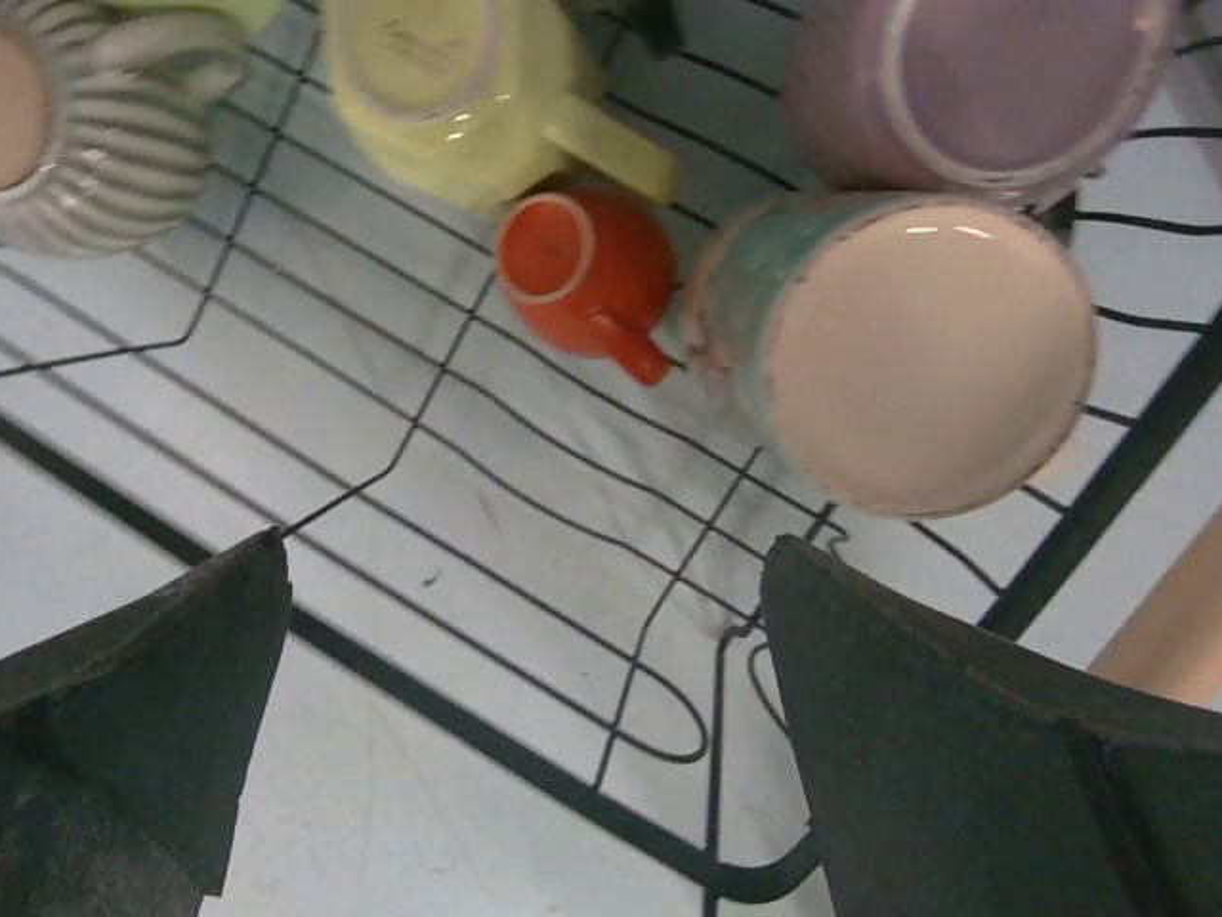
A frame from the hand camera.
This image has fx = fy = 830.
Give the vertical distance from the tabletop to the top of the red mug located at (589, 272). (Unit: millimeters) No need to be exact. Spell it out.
Eighty-two millimetres.
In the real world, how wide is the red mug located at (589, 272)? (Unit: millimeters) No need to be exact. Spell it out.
Sixty-four millimetres.
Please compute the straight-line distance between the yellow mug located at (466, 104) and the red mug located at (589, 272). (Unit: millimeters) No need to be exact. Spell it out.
Seventy millimetres.
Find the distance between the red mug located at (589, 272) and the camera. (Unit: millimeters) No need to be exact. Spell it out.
Two hundred eighty-one millimetres.
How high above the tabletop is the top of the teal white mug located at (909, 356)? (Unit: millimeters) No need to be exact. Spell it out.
One hundred sixty-nine millimetres.
